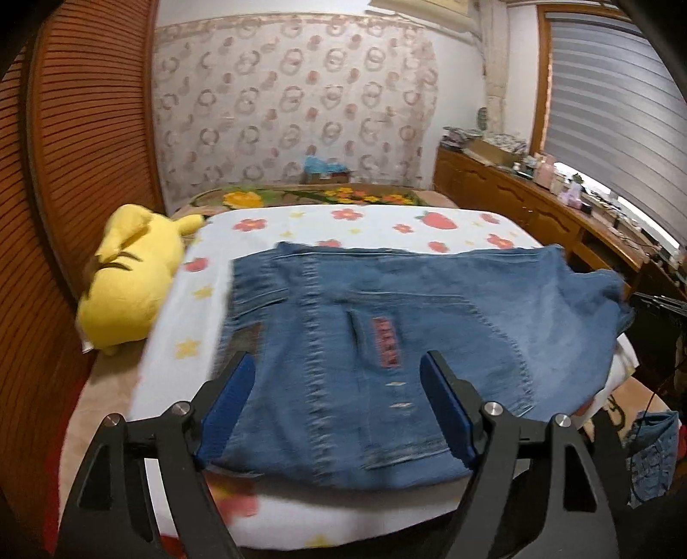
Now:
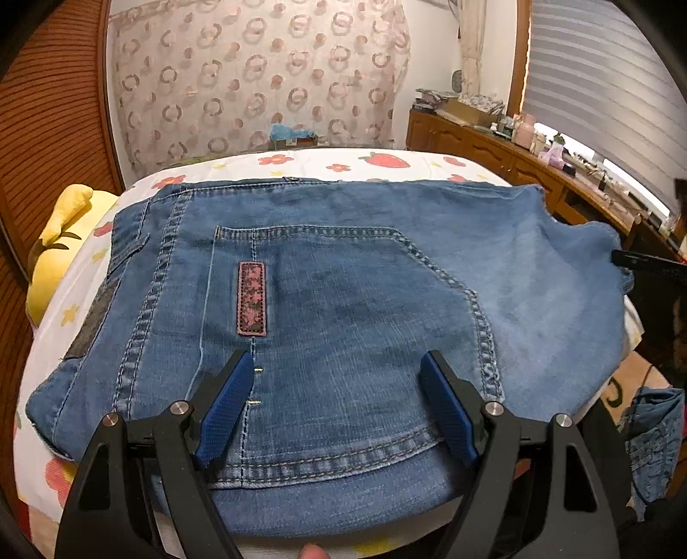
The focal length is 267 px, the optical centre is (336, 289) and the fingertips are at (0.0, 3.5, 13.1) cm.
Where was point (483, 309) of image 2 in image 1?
[521, 350]
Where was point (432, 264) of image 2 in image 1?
[488, 321]
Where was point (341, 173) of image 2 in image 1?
[406, 234]
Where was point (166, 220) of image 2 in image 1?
[301, 279]
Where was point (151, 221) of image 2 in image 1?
[281, 275]
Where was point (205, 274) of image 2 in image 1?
[348, 325]
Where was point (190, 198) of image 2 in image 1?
[317, 261]
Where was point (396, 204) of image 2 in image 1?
[462, 275]
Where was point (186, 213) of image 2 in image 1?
[318, 275]
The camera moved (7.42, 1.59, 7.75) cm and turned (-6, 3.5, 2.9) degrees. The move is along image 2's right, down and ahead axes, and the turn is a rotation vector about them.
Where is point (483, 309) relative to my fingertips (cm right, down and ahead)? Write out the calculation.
Match in image 1: (521, 350)
Lens distortion: too large to triangulate
Depth ~ 13.9 cm
Right of the camera ~ 8.6 cm
Down from the camera ~ 1.1 cm
Offset = (right, down, depth) - fingertips = (8.6, 1.1, 13.9) - (0.0, 3.5, 13.1) = (8.6, -2.4, 0.8) cm
Would closing now pinch that exact spot? no
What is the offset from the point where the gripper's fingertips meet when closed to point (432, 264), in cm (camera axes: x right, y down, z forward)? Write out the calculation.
Match in image 1: (488, 321)
Lens distortion: too large to triangulate
Depth ~ 16.8 cm
Right of the camera ~ 6.3 cm
Down from the camera ~ -1.7 cm
Offset = (right, down, depth) - fingertips = (6.3, -1.7, 16.8) - (0.0, 3.5, 13.1) = (6.3, -5.2, 3.7) cm
Would closing now pinch that exact spot? no
